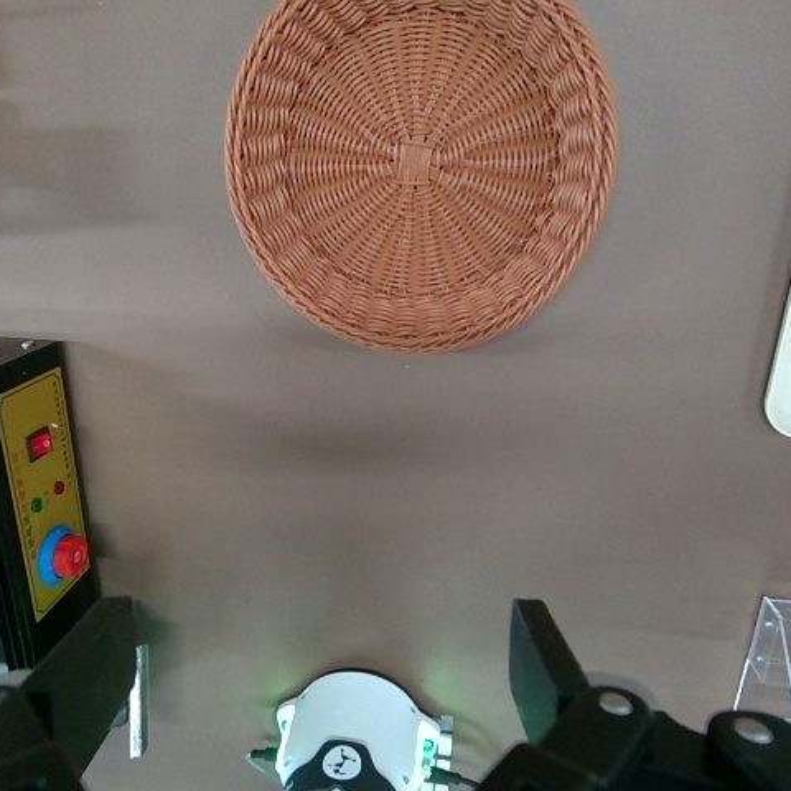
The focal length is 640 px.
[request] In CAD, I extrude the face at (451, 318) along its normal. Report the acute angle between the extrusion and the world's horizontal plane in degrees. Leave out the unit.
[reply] 32
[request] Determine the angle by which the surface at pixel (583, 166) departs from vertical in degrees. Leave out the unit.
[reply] 31
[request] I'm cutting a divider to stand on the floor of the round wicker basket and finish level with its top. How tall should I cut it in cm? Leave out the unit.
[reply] 5
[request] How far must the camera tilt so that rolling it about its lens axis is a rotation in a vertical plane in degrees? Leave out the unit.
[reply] 70
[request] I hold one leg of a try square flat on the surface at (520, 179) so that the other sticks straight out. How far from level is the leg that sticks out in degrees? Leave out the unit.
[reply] 86
